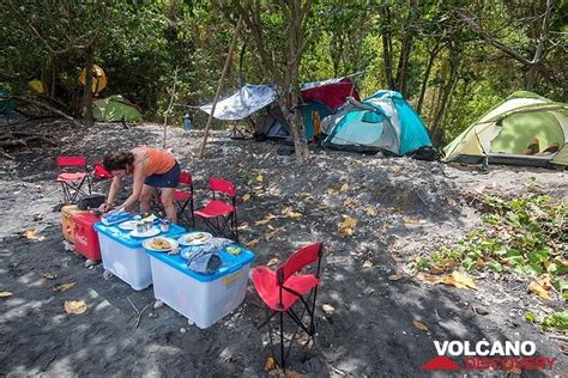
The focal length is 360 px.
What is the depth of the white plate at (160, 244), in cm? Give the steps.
Edge pixels: (142, 244), (178, 244)
True span ≈ 33.4 cm
Span in the image = 178 - 142 = 36 px
Depth = focal length × true span / span in the image = 360 × 33.4 / 36 = 334.0 cm
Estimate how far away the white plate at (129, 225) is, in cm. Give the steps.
Edge pixels: (118, 227), (137, 224)
True span ≈ 19.8 cm
Span in the image = √((137 - 118)² + (227 - 224)²) = 19 px
Depth = focal length × true span / span in the image = 360 × 19.8 / 19 = 375.2 cm
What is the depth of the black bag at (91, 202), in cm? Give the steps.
Edge pixels: (76, 203), (105, 200)
True span ≈ 35.4 cm
Span in the image = √((105 - 76)² + (203 - 200)²) = 29 px
Depth = focal length × true span / span in the image = 360 × 35.4 / 29 = 439.4 cm
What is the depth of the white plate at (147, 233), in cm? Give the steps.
Edge pixels: (130, 234), (160, 230)
True span ≈ 30.8 cm
Span in the image = √((160 - 130)² + (234 - 230)²) = 30 px
Depth = focal length × true span / span in the image = 360 × 30.8 / 30 = 369.6 cm
